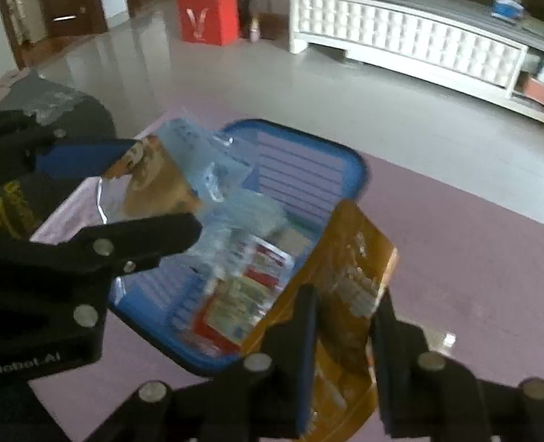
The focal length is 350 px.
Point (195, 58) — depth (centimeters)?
Roughly 177.4 cm.

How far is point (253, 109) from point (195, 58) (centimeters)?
Roughly 66.8 cm.

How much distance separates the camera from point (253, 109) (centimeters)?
Roughly 141.2 cm.

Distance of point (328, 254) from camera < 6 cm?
No.

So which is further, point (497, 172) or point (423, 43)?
Point (423, 43).

